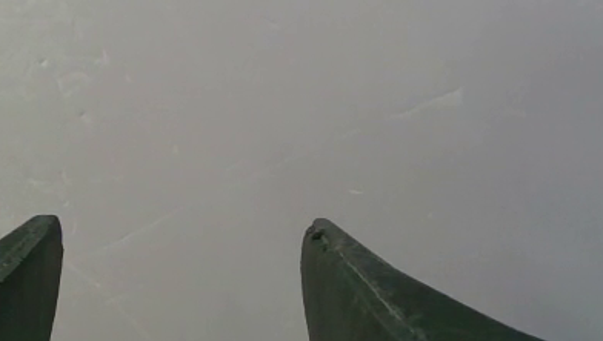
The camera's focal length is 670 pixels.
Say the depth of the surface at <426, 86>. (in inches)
11.3 in, roughly.
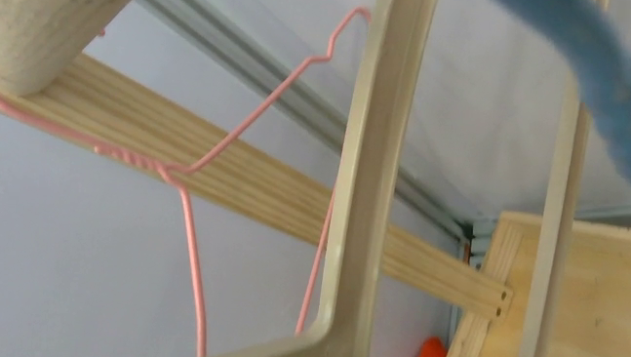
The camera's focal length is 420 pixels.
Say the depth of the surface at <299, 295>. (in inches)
17.5 in, roughly.
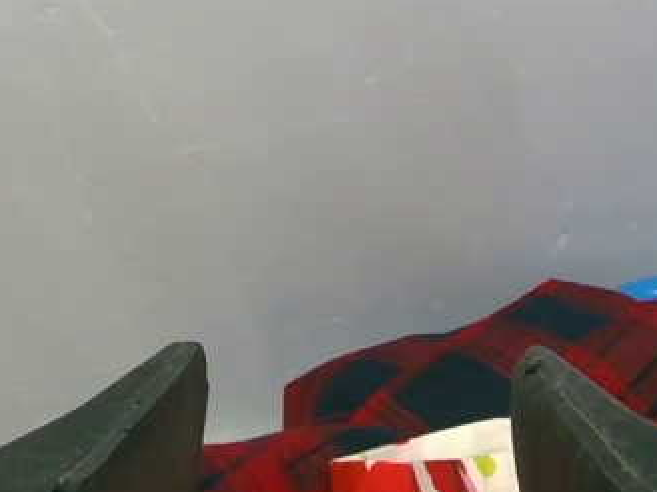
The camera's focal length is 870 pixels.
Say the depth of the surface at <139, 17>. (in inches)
14.7 in, roughly.
